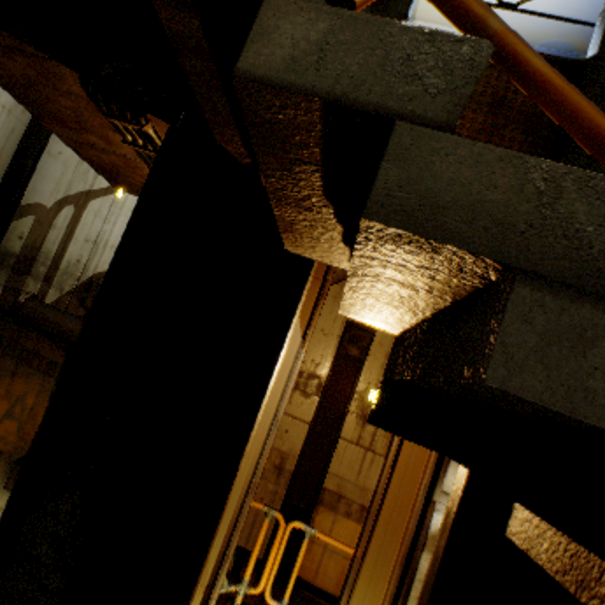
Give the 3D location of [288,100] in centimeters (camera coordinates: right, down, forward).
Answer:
(-4, -50, 134)

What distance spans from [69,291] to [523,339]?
10405 mm

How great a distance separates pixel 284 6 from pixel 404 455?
6582mm

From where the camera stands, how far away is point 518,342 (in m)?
1.21

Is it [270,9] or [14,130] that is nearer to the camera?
[270,9]

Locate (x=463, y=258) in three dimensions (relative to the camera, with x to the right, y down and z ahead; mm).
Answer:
(333, -105, 1290)

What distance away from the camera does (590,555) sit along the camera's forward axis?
230cm

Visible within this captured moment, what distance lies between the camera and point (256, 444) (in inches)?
289

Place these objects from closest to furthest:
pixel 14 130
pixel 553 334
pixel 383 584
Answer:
pixel 553 334 → pixel 383 584 → pixel 14 130

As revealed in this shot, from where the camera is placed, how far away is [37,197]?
10598 millimetres

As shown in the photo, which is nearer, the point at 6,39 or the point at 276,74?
the point at 276,74

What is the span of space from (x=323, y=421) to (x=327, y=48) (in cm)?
900

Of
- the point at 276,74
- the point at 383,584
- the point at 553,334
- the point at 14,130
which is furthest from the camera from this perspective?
the point at 14,130

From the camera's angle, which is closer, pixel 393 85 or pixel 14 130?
pixel 393 85

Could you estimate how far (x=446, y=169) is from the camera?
1.25 meters

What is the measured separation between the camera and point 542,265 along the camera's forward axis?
4.02 ft

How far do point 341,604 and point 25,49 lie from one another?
259 inches

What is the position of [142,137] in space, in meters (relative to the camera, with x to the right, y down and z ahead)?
(-1.34, -1.38, 4.40)

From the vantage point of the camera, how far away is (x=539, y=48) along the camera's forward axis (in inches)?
293

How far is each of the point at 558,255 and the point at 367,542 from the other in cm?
661

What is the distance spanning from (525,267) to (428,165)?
0.92 feet

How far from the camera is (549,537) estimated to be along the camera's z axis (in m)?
2.64

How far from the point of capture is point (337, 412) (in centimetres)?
994
